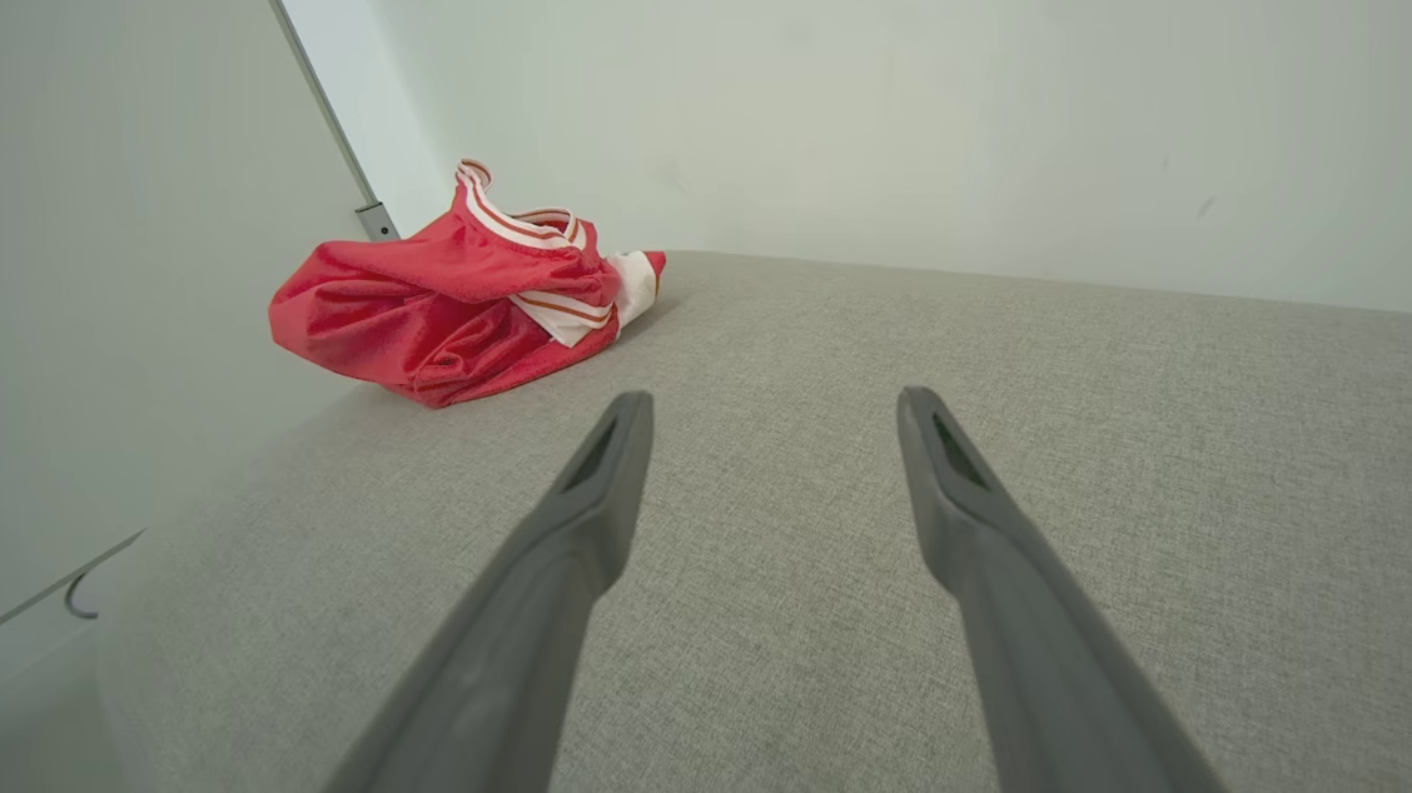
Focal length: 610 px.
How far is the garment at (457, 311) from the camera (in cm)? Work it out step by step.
True span ≈ 13.5 cm
Endpoints: (414, 400), (506, 214)
Span in pixels = sqrt((506 - 414)^2 + (400 - 214)^2) = 208 px
Depth = focal length * true span / span in pixels = 610 * 13.5 / 208 = 39.6 cm
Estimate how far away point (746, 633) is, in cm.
21.4
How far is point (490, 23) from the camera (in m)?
0.841
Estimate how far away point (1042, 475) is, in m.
0.243
